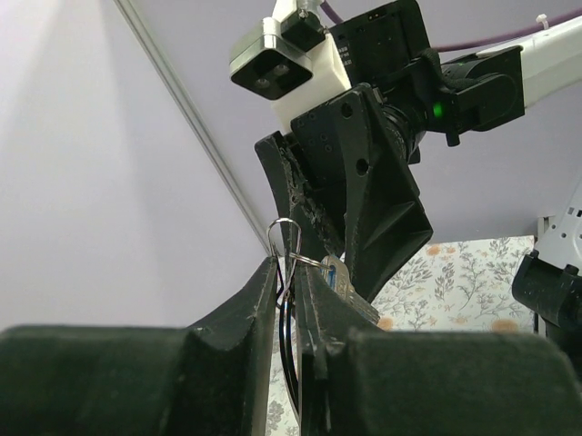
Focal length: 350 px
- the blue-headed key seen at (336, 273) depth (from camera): 160 millimeters
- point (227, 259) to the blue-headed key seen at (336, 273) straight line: 903 millimeters
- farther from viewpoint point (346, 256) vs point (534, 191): Point (534, 191)
